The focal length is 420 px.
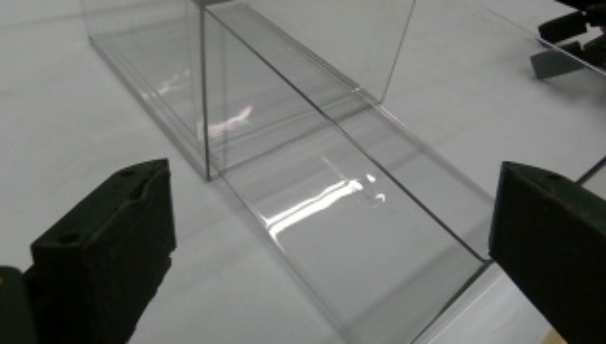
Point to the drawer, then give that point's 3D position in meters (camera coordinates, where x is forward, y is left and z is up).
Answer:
(356, 246), at (0.232, -0.029, -0.041)

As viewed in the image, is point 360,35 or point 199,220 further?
point 360,35

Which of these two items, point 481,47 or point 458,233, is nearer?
point 458,233

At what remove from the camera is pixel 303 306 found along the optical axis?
0.666ft

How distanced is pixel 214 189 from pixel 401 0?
6.62 inches

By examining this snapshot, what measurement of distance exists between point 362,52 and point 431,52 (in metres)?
0.137

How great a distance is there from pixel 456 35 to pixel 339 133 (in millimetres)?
220

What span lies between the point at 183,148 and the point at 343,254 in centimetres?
12.0

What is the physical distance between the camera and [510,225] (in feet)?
0.303

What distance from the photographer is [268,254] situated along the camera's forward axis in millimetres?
220

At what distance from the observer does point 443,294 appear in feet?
0.719

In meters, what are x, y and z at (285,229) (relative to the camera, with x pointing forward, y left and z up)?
(0.233, 0.010, -0.032)

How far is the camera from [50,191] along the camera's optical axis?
8.95 inches

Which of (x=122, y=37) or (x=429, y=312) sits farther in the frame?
(x=122, y=37)

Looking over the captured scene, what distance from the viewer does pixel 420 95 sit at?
34.8 centimetres

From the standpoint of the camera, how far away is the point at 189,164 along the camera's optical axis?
0.842ft

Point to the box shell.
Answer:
(251, 35)

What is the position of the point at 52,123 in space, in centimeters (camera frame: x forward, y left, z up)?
(26.3, 16.1, 3.1)

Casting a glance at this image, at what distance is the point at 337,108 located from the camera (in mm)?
318
